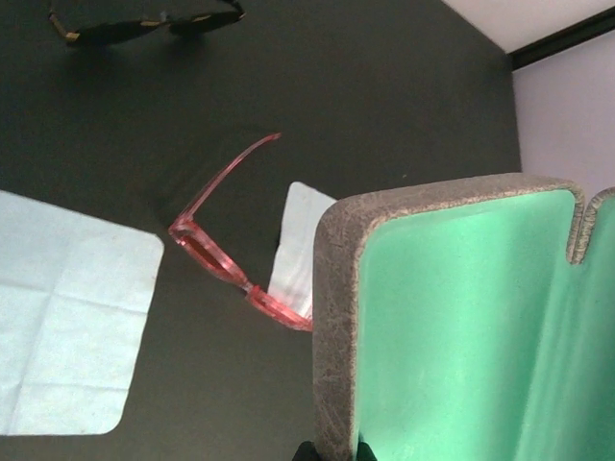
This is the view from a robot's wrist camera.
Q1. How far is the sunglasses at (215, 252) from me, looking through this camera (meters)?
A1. Somewhere near 0.308 meters.

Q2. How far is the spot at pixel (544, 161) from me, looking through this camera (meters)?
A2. Somewhere near 0.787 meters.

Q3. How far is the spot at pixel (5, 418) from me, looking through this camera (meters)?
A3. Somewhere near 0.255 meters.

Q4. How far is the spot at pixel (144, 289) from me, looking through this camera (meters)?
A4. Somewhere near 0.313 meters.

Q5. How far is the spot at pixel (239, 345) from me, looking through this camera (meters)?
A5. Somewhere near 0.355 meters.

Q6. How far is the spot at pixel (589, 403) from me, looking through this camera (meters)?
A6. Somewhere near 0.106 meters.

